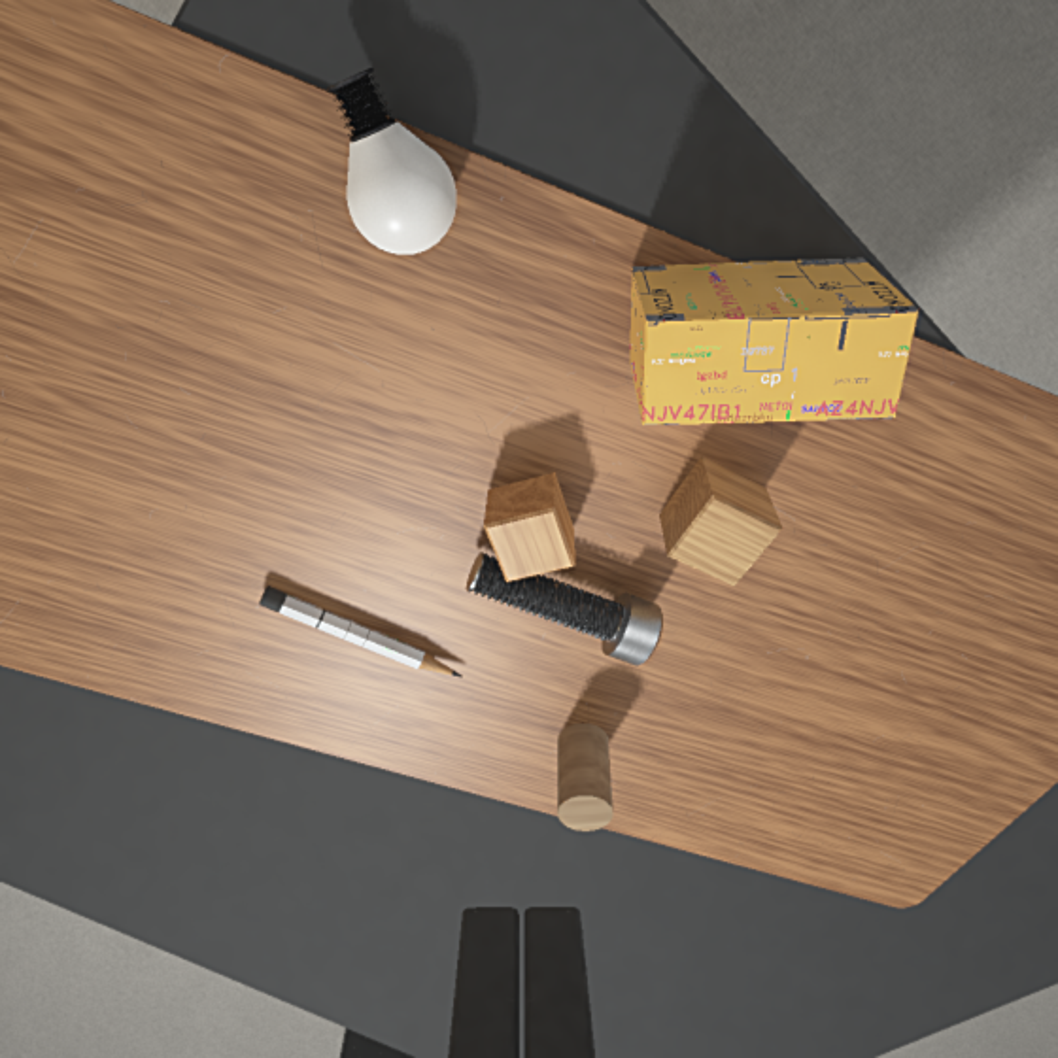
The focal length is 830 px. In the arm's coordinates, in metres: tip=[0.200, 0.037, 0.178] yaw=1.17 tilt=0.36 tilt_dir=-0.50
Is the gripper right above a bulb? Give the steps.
Bulb: at (392, 174)
Spot straight below the gripper: (542, 347)
Offset right in the image ≈ -0.048 m
Offset up in the image ≈ 0.071 m
Image right, in the arm's axes = (cos(yaw), sin(yaw)) = (cos(1.17), sin(1.17)) = (0.390, 0.921)
Image up, in the arm's axes = (-sin(yaw), cos(yaw)) = (-0.921, 0.390)
Move = offset right × image right + offset up × image up = -0.048 × (0.390, 0.921) + 0.071 × (-0.921, 0.390) = (-0.084, -0.017) m
New position = tip + move = (0.200, 0.037) + (-0.084, -0.017) = (0.116, 0.020) m
Distance to move = √((-0.084)² + (-0.017)²) = 0.086 m
Lined up (within 0.02 m)? 0.086 ≥ 0.02, so no
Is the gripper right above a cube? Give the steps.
Cube: at (529, 528)
Spot straight below the gripper: (542, 347)
Offset right in the image ≈ -0.004 m
Offset up in the image ≈ -0.067 m
Image right, in the arm's axes = (cos(yaw), sin(yaw)) = (cos(1.17), sin(1.17)) = (0.390, 0.921)
Image up, in the arm's axes = (-sin(yaw), cos(yaw)) = (-0.921, 0.390)
Move = offset right × image right + offset up × image up = -0.004 × (0.390, 0.921) + (-0.067) × (-0.921, 0.390) = (0.060, -0.030) m
New position = tip + move = (0.200, 0.037) + (0.060, -0.030) = (0.260, 0.007) m
Distance to move = √(0.060² + (-0.030)²) = 0.067 m
Lined up (within 0.02 m)? 0.067 ≥ 0.02, so no
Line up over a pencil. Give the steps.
Pencil: at (352, 631)
Spot straight below the gripper: (542, 347)
Offset right in the image ≈ -0.091 m
Offset up in the image ≈ -0.144 m
Image right, in the arm's axes = (cos(yaw), sin(yaw)) = (cos(1.17), sin(1.17)) = (0.390, 0.921)
Image up, in the arm's axes = (-sin(yaw), cos(yaw)) = (-0.921, 0.390)
Move = offset right × image right + offset up × image up = -0.091 × (0.390, 0.921) + (-0.144) × (-0.921, 0.390) = (0.097, -0.140) m
New position = tip + move = (0.200, 0.037) + (0.097, -0.140) = (0.297, -0.103) m
Distance to move = √(0.097² + (-0.140)²) = 0.170 m
Lined up to begin with (within 0.02 m)? 0.170 ≥ 0.02, so no
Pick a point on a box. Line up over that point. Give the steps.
Box: at (767, 342)
Spot straight below the gripper: (542, 347)
Offset right in the image ≈ 0.073 m
Offset up in the image ≈ 0.025 m
Image right, in the arm's axes = (cos(yaw), sin(yaw)) = (cos(1.17), sin(1.17)) = (0.390, 0.921)
Image up, in the arm's axes = (-sin(yaw), cos(yaw)) = (-0.921, 0.390)
Move = offset right × image right + offset up × image up = 0.073 × (0.390, 0.921) + 0.025 × (-0.921, 0.390) = (0.005, 0.077) m
New position = tip + move = (0.200, 0.037) + (0.005, 0.077) = (0.205, 0.114) m
Distance to move = √(0.005² + 0.077²) = 0.077 m
Lined up to begin with (within 0.02 m)? 0.077 ≥ 0.02, so no
